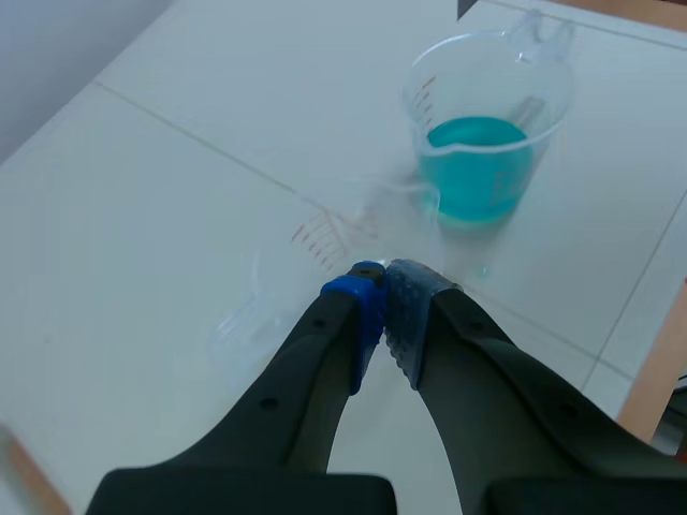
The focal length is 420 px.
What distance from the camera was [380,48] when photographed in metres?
0.389

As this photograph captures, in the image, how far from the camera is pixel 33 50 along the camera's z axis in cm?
46.6

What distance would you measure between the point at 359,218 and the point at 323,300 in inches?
8.43

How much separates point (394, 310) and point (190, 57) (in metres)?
0.425

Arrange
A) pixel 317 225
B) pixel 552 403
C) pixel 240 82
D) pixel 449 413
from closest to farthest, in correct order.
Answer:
pixel 552 403, pixel 449 413, pixel 317 225, pixel 240 82

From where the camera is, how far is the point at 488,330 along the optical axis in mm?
91

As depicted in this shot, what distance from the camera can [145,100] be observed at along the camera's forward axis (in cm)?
41.9

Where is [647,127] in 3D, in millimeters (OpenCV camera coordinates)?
(217, -100, 301)

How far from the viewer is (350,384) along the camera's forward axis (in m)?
0.109

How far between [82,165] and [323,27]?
270mm

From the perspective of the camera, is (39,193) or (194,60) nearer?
(39,193)

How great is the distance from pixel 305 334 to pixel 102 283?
0.307m

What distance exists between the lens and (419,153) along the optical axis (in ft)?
0.891

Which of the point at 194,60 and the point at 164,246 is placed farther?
the point at 194,60

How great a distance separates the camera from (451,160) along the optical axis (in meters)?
0.251

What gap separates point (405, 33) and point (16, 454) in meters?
0.462

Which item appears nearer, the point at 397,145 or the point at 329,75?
the point at 397,145

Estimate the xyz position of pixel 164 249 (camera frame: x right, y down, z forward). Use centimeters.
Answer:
(-14.6, -1.3, 33.8)

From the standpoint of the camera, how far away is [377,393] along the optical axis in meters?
0.260

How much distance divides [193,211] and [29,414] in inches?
7.42

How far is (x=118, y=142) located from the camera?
0.400 meters

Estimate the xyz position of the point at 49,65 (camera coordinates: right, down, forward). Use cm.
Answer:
(-34.4, -23.2, 48.4)

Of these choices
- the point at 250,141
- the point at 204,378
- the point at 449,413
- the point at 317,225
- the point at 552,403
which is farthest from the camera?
the point at 250,141
